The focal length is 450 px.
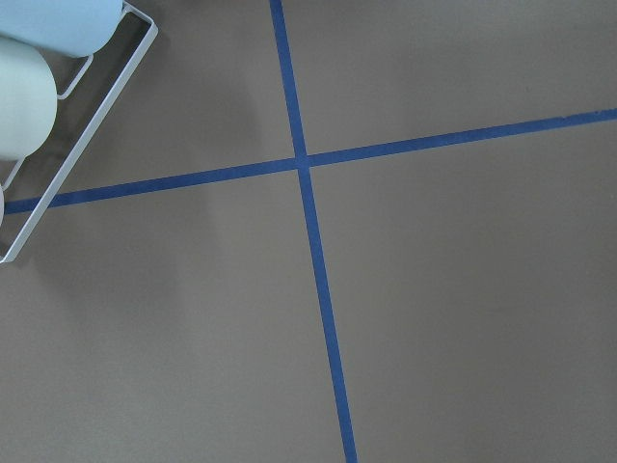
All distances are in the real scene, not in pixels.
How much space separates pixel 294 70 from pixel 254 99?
43mm

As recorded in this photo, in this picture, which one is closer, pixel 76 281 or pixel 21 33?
pixel 21 33

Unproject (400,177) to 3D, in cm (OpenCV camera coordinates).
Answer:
(8.1, -4.9, 39.5)

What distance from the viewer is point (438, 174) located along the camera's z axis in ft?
1.302

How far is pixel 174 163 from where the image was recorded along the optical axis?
380mm

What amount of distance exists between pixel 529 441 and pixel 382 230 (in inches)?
9.27

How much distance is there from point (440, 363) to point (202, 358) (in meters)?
0.208

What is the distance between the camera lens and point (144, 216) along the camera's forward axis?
1.241ft

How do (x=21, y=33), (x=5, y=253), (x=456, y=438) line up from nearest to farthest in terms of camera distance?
(x=21, y=33) → (x=5, y=253) → (x=456, y=438)

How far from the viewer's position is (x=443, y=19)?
1.300ft

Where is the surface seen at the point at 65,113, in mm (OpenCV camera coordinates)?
(-202, -100, 371)

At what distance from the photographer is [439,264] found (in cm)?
39.8

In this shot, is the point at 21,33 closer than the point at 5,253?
Yes

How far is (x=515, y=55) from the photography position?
401mm

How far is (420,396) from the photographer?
39.7cm

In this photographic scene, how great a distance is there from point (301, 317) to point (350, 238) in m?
0.081

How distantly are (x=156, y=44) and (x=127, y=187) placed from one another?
4.85 inches

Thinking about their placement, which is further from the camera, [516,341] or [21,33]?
[516,341]

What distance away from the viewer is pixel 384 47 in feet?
1.288

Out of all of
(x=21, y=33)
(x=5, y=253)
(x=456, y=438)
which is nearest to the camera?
(x=21, y=33)

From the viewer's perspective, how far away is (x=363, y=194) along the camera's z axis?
0.392 meters

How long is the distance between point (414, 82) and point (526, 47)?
10.9 cm

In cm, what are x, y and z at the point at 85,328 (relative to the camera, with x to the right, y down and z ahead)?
(-18.7, 8.0, 37.5)
